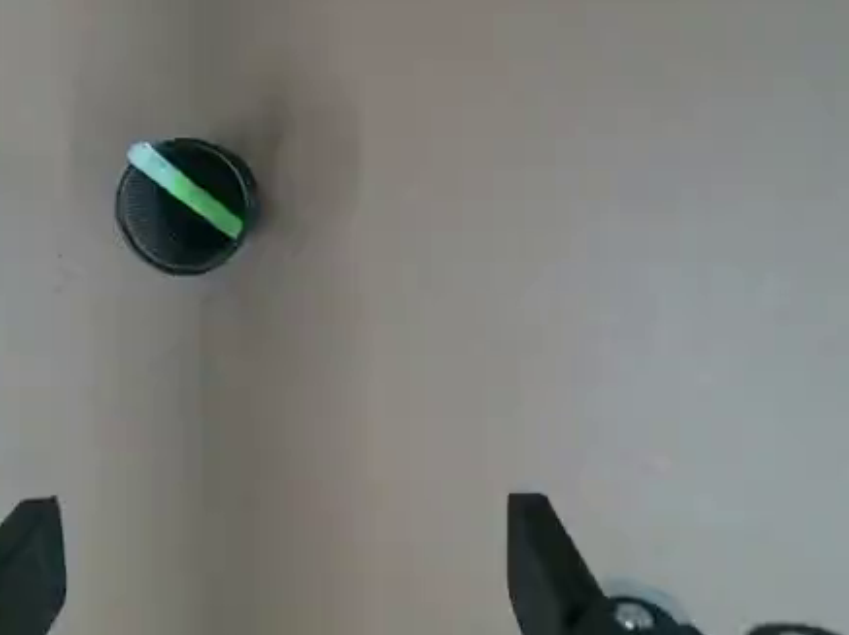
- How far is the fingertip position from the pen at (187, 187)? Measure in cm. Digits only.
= 37.0
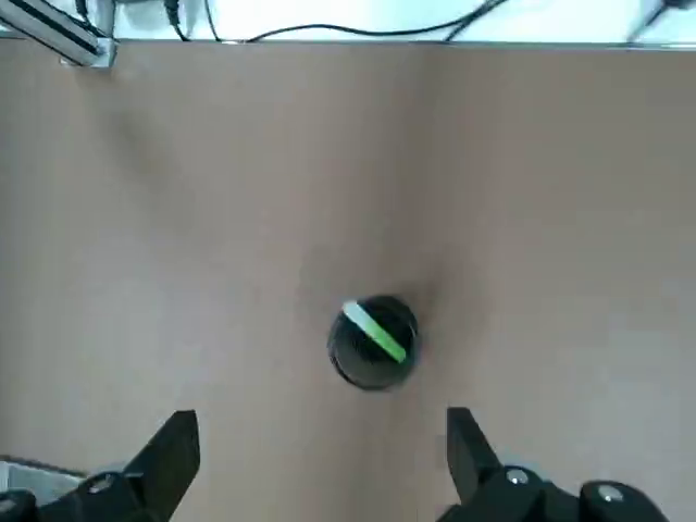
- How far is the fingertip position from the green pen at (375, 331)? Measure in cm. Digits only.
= 27.3
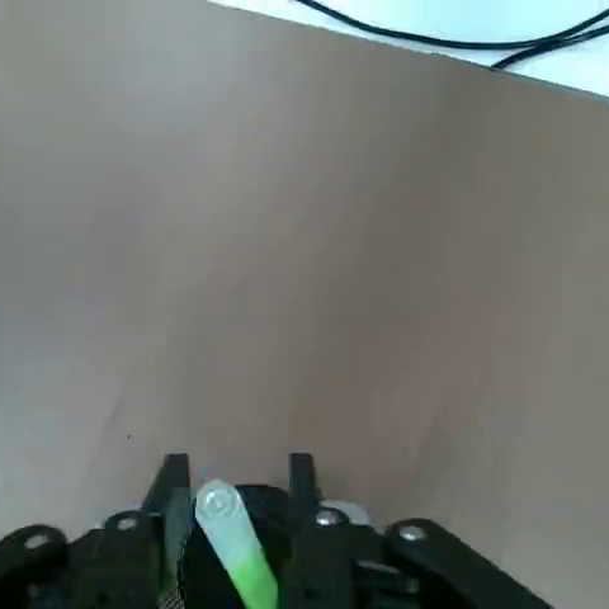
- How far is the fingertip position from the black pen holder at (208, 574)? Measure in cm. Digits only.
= 12.0
